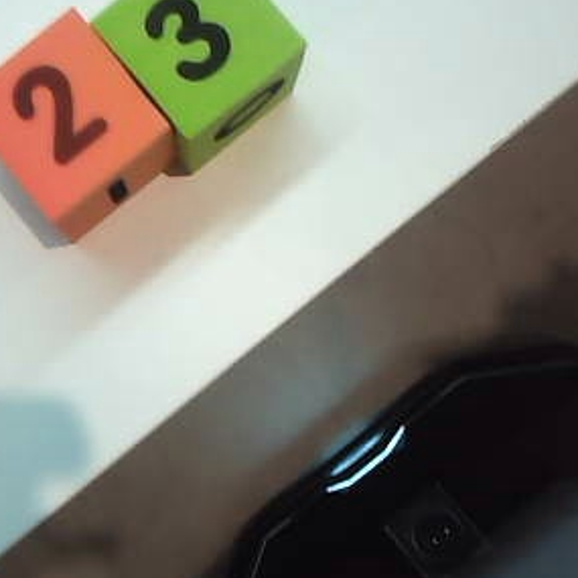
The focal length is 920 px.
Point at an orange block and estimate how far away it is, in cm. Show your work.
Position in the image: (61, 112)
Edge pixels: (15, 56), (128, 194)
Size in pixels = sqrt((128 - 15)^2 + (194 - 56)^2) = 178 px
Actual size: about 5.8 cm
Depth = focal length * actual size / size in pixels = 920 * 5.8 / 178 = 30.0 cm
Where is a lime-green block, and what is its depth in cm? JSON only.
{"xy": [211, 49], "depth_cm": 29.5}
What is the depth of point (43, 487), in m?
0.336
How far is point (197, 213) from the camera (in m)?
0.341
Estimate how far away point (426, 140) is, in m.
0.342
